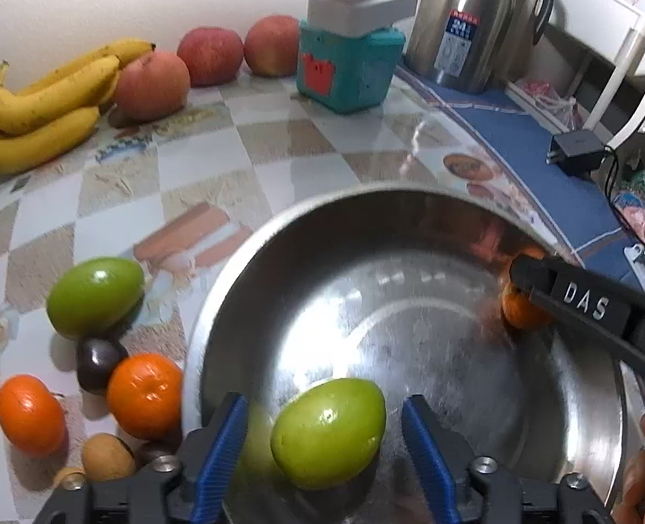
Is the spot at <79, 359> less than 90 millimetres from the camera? nope
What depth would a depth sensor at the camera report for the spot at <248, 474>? around 107 millimetres
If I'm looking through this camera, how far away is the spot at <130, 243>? around 182 millimetres
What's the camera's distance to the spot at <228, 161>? around 231 millimetres
